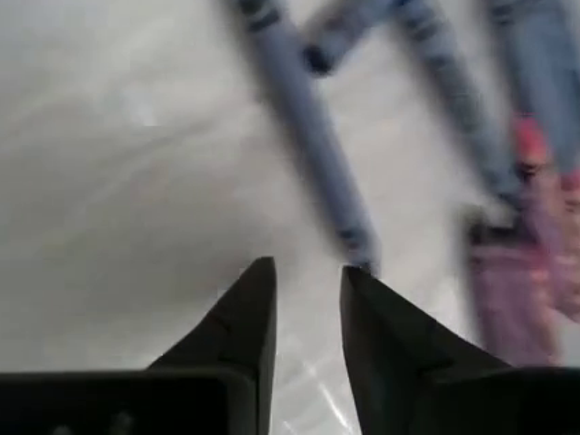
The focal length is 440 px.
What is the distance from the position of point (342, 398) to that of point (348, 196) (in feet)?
0.219

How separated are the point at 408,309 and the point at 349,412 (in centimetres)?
7.5

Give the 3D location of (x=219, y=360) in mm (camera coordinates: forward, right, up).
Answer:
(61, -10, -20)

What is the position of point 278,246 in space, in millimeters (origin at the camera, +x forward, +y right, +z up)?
(100, -3, -7)

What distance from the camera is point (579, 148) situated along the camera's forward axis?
0.174m

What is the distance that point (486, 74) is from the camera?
0.467 feet

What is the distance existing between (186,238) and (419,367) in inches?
1.78

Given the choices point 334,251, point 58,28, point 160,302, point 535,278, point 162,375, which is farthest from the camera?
point 535,278

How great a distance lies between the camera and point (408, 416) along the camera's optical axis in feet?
0.231

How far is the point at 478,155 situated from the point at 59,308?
131 mm

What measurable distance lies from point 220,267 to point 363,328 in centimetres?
3.1

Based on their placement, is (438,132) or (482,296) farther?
(482,296)

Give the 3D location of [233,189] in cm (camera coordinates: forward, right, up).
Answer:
(8.7, -1.1, 0.6)

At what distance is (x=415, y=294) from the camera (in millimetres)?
151

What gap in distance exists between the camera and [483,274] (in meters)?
0.169

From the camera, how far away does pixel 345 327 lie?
9.9cm

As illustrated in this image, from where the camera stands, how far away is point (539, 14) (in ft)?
0.455

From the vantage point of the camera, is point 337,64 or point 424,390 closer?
point 424,390

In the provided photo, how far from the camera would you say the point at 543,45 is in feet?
0.474

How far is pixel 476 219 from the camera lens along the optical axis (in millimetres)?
162

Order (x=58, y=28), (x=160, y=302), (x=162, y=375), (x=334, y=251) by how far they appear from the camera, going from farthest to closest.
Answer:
(x=334, y=251) > (x=160, y=302) > (x=58, y=28) > (x=162, y=375)

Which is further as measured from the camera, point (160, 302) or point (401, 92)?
point (401, 92)

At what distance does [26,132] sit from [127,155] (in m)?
0.015
